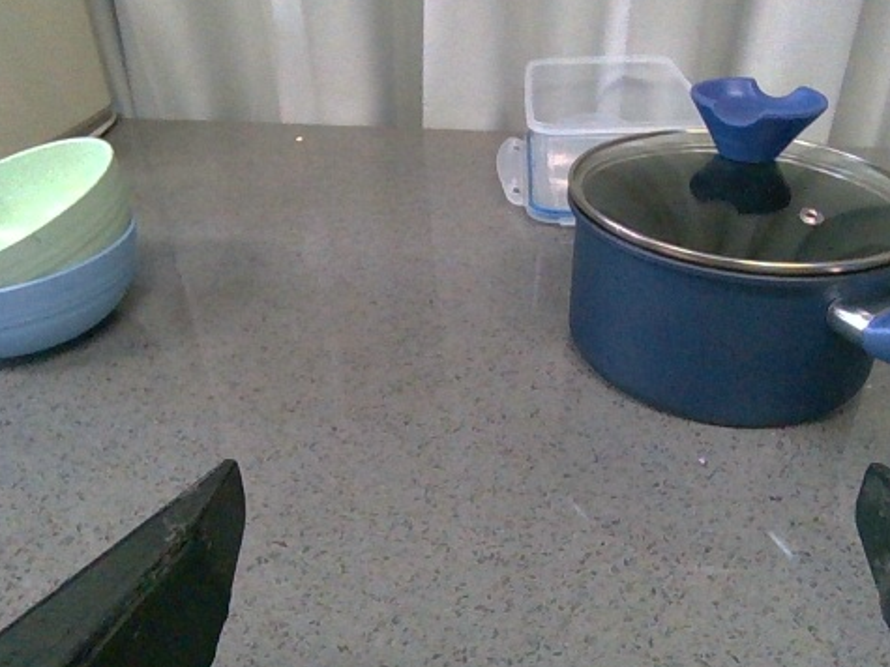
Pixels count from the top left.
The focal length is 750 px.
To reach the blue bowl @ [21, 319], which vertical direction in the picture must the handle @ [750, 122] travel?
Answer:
Down.
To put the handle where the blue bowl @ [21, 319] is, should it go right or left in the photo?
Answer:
Left.
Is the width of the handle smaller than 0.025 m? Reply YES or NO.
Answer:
NO.
